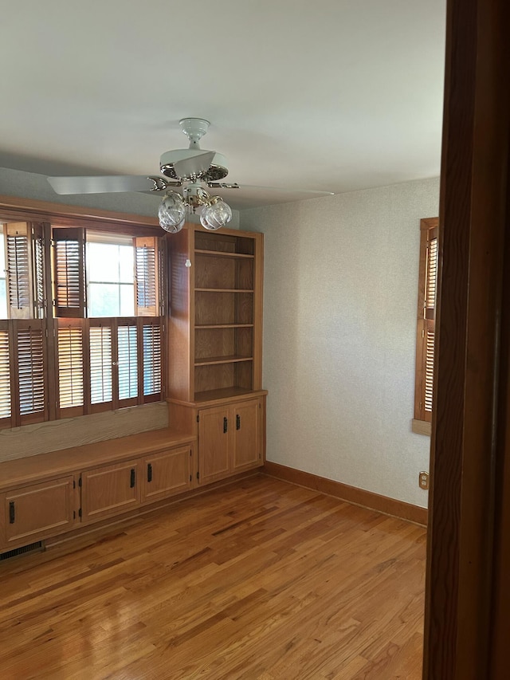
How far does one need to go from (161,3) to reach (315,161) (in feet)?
6.16

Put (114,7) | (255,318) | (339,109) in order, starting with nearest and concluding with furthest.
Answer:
(114,7) < (339,109) < (255,318)

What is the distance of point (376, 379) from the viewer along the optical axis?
13.8 ft

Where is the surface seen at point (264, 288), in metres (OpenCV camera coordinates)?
(0.10, -0.50, 5.05)

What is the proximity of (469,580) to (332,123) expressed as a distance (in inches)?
94.1

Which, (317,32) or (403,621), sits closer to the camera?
(317,32)

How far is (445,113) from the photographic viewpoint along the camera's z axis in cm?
67

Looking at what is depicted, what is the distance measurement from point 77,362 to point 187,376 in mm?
940

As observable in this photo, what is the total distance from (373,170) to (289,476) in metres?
2.82

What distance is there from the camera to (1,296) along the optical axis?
3539 mm

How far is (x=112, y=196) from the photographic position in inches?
164

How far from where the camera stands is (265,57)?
191cm

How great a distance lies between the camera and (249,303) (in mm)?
5133

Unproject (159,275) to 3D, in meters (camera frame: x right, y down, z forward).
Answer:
(-0.80, -0.55, 4.39)

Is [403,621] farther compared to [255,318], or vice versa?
[255,318]

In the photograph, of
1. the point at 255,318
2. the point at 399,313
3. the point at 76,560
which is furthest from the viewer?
the point at 255,318

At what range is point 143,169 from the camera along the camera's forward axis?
3660 mm

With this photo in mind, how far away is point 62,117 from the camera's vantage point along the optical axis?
8.39ft

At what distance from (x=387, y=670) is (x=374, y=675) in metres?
0.07

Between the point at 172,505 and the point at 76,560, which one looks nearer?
the point at 76,560

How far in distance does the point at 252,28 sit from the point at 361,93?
27.7 inches

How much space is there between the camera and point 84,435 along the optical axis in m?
4.11

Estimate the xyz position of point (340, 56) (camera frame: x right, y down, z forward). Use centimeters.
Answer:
(31, -104, 190)
